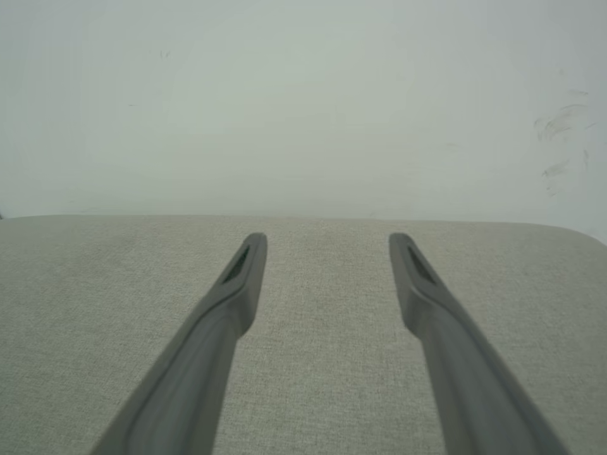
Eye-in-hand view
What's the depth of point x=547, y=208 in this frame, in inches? Around 23.5in.
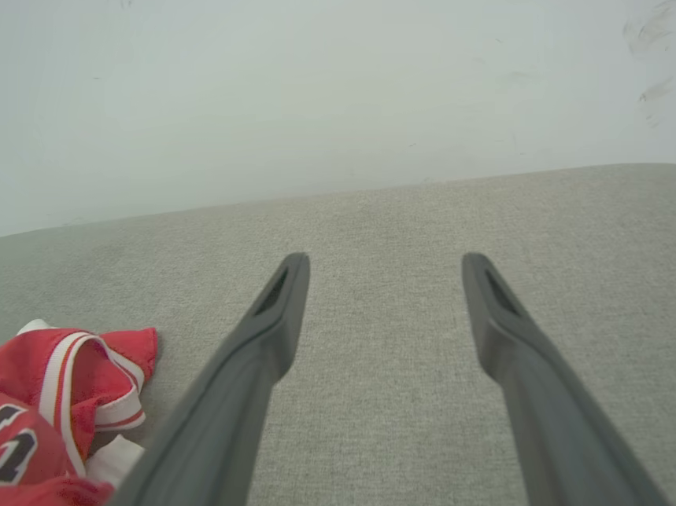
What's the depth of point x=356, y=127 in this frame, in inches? Around 24.0in.
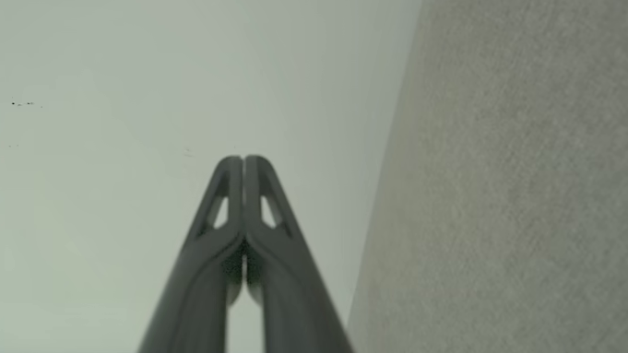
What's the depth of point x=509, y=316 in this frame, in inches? Around 9.7in.
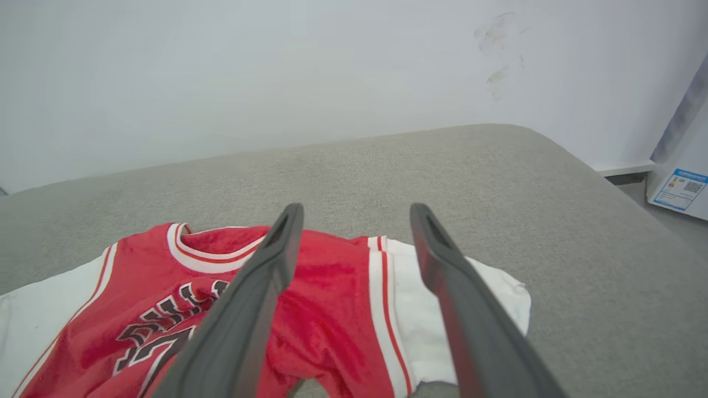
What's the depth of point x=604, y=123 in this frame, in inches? Around 26.0in.
